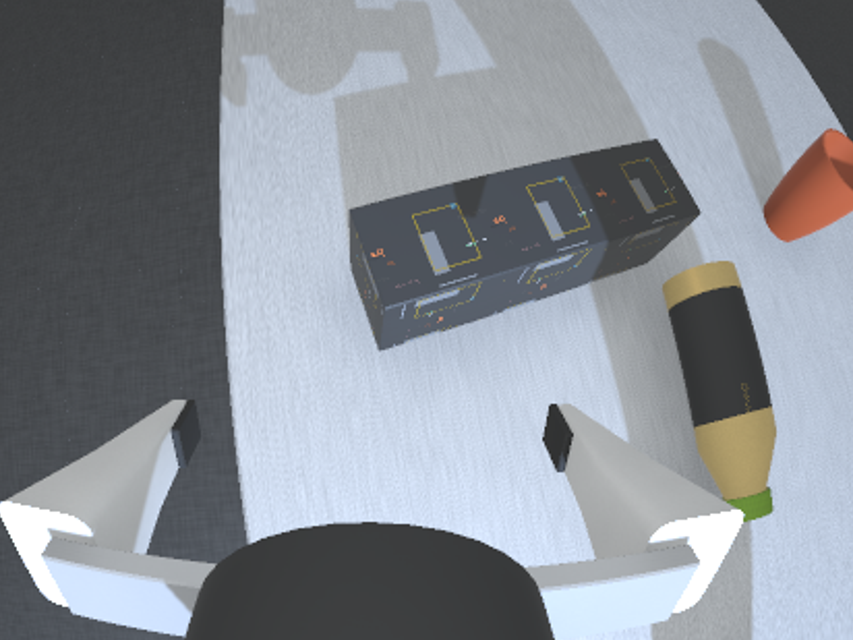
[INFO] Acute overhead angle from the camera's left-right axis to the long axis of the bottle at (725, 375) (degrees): 83
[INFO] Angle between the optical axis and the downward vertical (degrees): 20
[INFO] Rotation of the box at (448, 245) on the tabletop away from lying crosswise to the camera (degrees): 20
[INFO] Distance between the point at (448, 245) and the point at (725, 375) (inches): 6.3
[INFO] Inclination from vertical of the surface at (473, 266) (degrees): 90
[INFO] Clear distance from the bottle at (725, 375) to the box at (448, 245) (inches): 0.7
